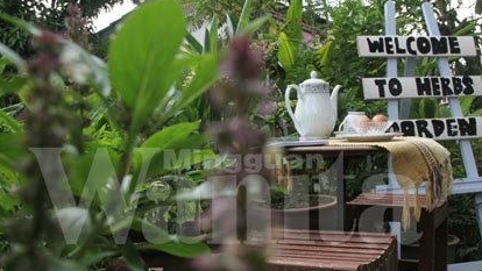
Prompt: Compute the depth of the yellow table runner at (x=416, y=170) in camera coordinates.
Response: 2706 millimetres.

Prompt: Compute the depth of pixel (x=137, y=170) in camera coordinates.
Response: 1544 millimetres.

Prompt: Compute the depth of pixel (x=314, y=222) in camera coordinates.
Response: 3195 millimetres.

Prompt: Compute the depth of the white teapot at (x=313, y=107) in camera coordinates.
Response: 3045 millimetres.

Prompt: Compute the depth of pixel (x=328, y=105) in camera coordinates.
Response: 3060 millimetres.

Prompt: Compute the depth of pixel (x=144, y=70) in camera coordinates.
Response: 1402 millimetres.

